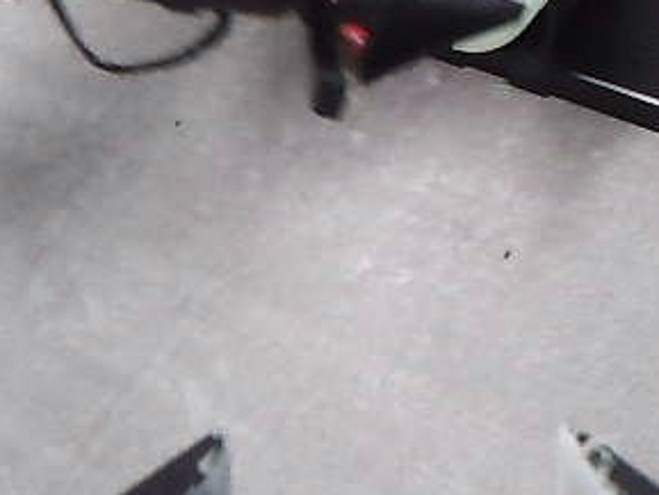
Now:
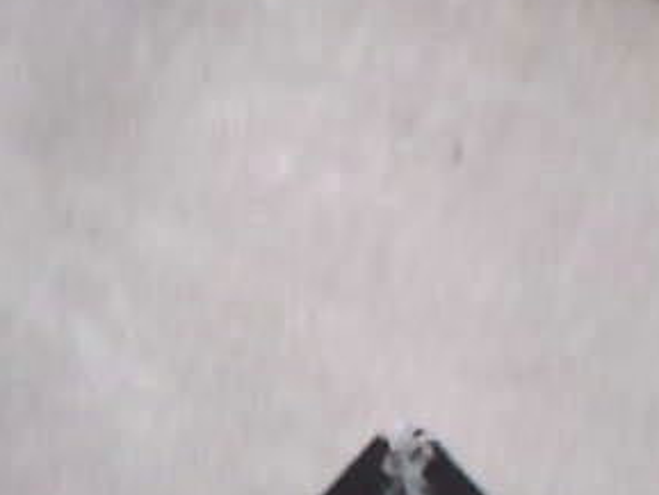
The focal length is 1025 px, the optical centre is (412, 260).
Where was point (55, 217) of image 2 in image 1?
[175, 303]
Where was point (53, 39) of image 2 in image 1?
[183, 170]
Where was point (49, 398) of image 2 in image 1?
[158, 447]
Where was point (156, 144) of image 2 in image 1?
[261, 247]
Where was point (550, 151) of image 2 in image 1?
[584, 252]
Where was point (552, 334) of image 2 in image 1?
[588, 394]
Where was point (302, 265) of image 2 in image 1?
[377, 340]
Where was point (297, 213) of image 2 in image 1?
[375, 299]
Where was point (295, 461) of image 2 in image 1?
out of view
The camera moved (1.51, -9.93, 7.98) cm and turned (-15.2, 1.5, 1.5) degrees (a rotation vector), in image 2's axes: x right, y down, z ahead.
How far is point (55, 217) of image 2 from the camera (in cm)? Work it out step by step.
In image 1: (175, 303)
Lens distortion: small
Corrected for the turn = (175, 303) rotated by (15.2, -1.5, -1.5) degrees = (138, 33)
Disparity in y = 33 - 217 = -184 px
Pixels from centre = 33 - 260 = -227 px
Depth = (focal length * move down - pixels from centre * move ahead) / disparity = (1025 * (-9.93) - (-227) * 7.98) / (-184) = (-10178.25 - (-1811.46)) / (-184) = -8366.79 / (-184) = 45.5 cm
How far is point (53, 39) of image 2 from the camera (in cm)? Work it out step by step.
In image 1: (183, 170)
Lens distortion: small
Corrected for the turn = (183, 170) rotated by (15.2, -1.5, -1.5) degrees = (133, -112)
Disparity in y = -112 - 39 = -151 px
Pixels from centre = -112 - 260 = -372 px
Depth = (focal length * move down - pixels from centre * move ahead) / disparity = (1025 * (-9.93) - (-372) * 7.98) / (-151) = (-10178.25 - (-2968.56)) / (-151) = -7209.69 / (-151) = 47.7 cm
